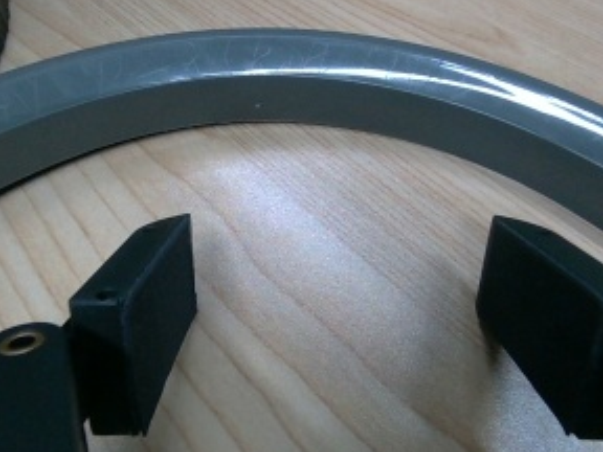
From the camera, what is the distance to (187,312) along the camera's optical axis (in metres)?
0.092

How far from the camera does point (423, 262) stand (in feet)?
0.368

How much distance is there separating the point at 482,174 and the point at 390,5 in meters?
0.075

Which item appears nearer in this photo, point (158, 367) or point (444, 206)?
point (158, 367)

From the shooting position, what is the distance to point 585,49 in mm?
150

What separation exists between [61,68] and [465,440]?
0.398 ft

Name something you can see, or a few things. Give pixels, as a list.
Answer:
- grey plastic ring (289,76)

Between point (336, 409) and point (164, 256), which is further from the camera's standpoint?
point (336, 409)

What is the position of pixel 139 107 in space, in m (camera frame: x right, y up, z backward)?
(-0.043, 0.031, -0.119)

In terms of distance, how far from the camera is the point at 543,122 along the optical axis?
11.0 cm

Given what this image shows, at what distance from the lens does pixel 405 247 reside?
11.4cm

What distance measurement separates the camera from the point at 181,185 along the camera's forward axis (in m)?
0.123

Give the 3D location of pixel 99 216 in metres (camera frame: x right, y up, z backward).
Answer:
(-0.053, 0.002, -0.117)

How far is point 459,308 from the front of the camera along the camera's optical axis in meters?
0.106

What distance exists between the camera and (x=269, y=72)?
118 millimetres

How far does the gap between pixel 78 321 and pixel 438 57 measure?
9.8cm

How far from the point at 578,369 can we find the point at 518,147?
0.067 metres

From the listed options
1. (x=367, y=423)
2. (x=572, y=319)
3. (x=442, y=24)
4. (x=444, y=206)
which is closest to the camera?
(x=572, y=319)
